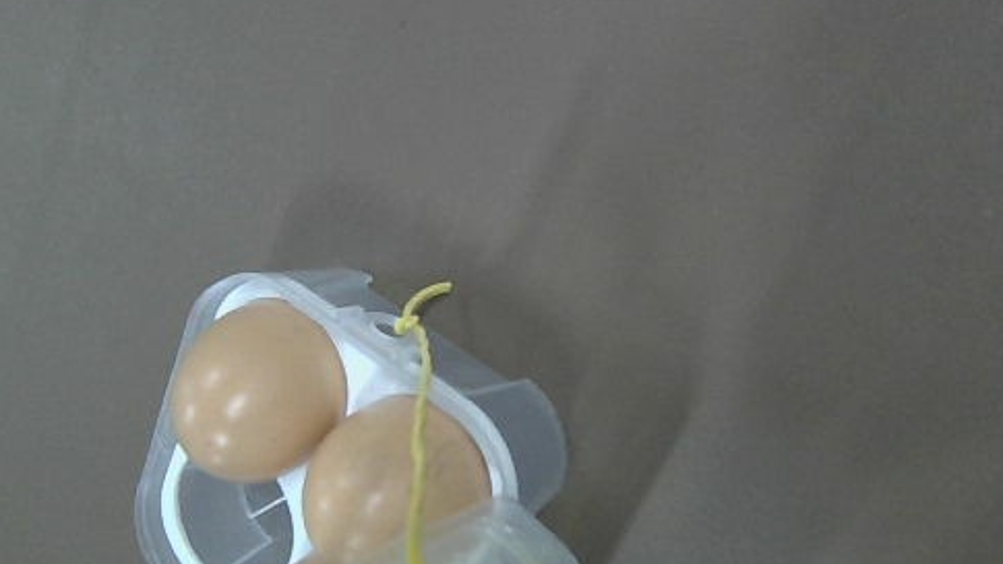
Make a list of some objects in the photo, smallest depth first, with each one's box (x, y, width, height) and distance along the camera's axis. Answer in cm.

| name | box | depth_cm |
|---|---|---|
| brown egg | [304, 397, 186, 165] | 21.0 |
| brown egg | [170, 300, 175, 181] | 22.6 |

